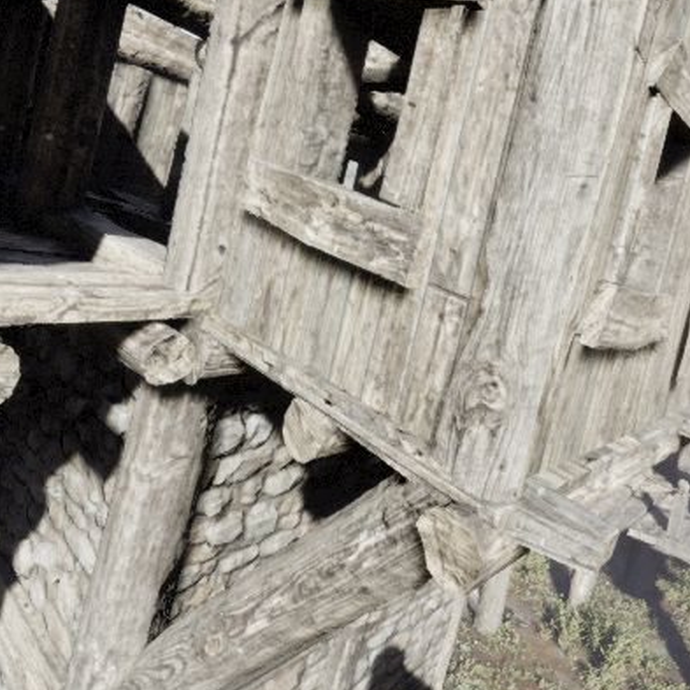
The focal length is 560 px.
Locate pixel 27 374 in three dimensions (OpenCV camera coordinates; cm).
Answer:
(-271, 20, 517)

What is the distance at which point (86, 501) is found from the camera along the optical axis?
439 cm

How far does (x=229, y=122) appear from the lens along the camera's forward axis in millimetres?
3298

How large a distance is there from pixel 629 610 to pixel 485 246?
11.9 meters

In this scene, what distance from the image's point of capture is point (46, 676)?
444 cm

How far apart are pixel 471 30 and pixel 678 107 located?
1.17m

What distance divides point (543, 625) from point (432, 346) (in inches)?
382

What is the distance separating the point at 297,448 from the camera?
2988 millimetres

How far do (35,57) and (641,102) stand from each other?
6.83 m

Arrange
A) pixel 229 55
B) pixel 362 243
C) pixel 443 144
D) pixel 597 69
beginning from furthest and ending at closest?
pixel 229 55
pixel 362 243
pixel 443 144
pixel 597 69

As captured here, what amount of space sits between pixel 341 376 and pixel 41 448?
3163 mm

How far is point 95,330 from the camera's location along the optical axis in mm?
3631

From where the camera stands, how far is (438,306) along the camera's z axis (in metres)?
2.52

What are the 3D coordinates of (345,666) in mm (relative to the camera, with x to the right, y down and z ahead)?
(39, 3107, 6131)

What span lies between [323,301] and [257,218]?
750mm

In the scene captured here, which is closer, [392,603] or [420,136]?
[420,136]

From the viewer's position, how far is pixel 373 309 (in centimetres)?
278

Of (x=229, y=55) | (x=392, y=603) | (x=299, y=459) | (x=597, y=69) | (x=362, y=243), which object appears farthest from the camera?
(x=392, y=603)

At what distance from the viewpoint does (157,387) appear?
3706mm

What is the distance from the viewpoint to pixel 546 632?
34.2 ft

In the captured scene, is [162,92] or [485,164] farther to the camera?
[162,92]

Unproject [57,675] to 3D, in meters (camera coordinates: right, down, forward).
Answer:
(-1.94, 2.19, 4.40)

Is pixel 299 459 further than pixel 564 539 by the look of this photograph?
Yes
